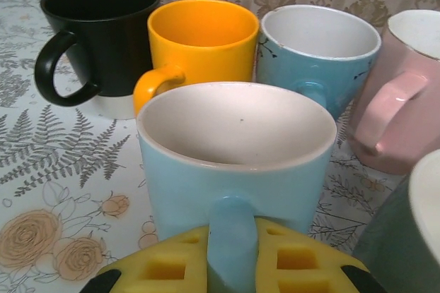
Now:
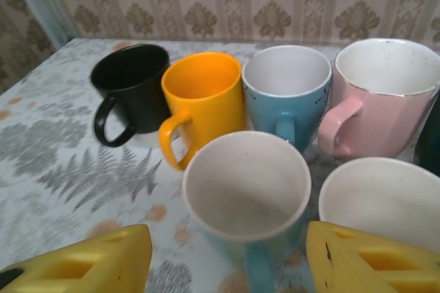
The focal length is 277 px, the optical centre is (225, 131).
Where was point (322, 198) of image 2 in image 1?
[415, 197]
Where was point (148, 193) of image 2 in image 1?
[105, 178]
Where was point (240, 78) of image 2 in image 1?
[258, 32]
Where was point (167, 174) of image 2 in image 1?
[134, 156]
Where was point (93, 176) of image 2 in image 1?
[26, 147]
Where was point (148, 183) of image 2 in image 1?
[105, 164]
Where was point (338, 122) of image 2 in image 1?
[399, 100]
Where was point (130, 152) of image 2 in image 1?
[86, 121]
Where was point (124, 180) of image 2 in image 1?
[71, 157]
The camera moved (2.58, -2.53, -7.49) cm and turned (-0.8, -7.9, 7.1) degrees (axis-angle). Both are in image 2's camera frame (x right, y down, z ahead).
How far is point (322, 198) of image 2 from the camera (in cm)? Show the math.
Same point in image 1: (415, 197)
Lens distortion: small
Without the rotation = (415, 197) rotated by (0.8, 7.9, -7.1) degrees = (484, 171)
Shift in x = 484 - 322 = 162 px
Pixels from centre = 484 - 225 = 259 px
Depth = (focal length * move right - pixels from centre * move ahead) / shift = (277 * 2.58 - 259 * (-7.49)) / 162 = (714.66 - (-1939.91)) / 162 = 2654.57 / 162 = 16.4 cm
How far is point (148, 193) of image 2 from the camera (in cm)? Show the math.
Same point in image 1: (105, 178)
Lens distortion: small
Without the rotation = (105, 178) rotated by (0.8, 7.9, -7.1) degrees = (154, 183)
Shift in y = 183 - 193 = -10 px
Pixels from centre = 183 - 131 = 52 px
Depth = (focal length * move down - pixels from centre * move ahead) / shift = (277 * (-2.53) - 52 * (-7.49)) / (-10) = (-700.81 - (-389.48)) / (-10) = -311.33 / (-10) = 31.1 cm
